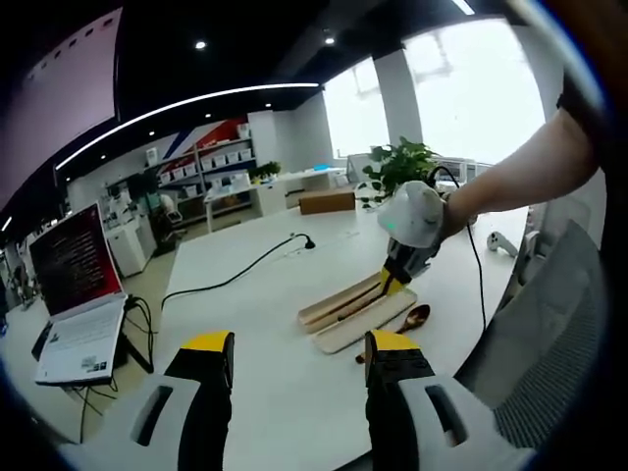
[INFO] farther one between the case at pixel (339, 309) and the cardboard box at pixel (327, 201): The cardboard box.
[INFO] depth at the point at (314, 213): 113.3cm.
[INFO] camera range to the point at (406, 130): 260.0cm.
[INFO] depth of the point at (432, 183): 21.9cm.
[INFO] spatial distance the point at (364, 230) to the case at pixel (339, 309): 47.0cm.
